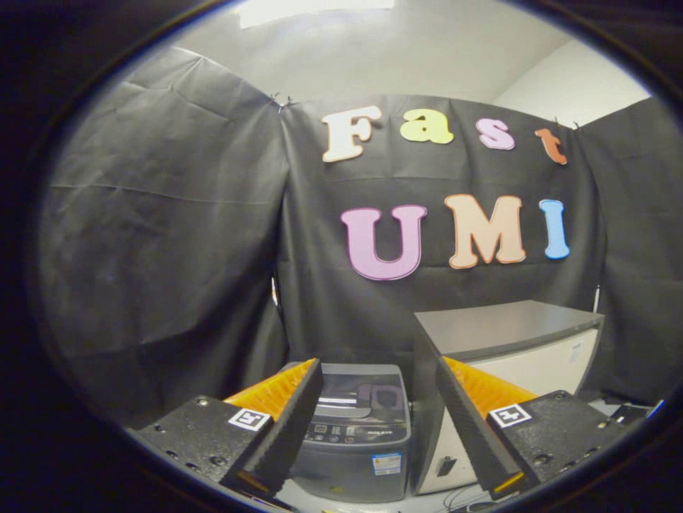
How far does the white cabinet @ (514, 356) lie from the point of view of this shot in centimetres? Leave out the unit.
Answer:
23.5
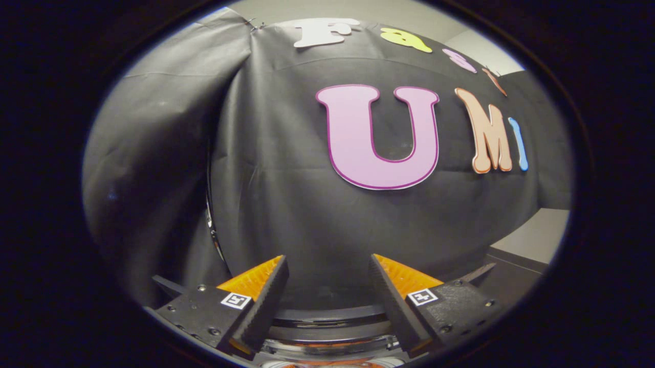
How far does the black cloth wall @ (286, 179) lie from the point of view of this shot in centimetres? Leave out the unit.
Answer:
35.4
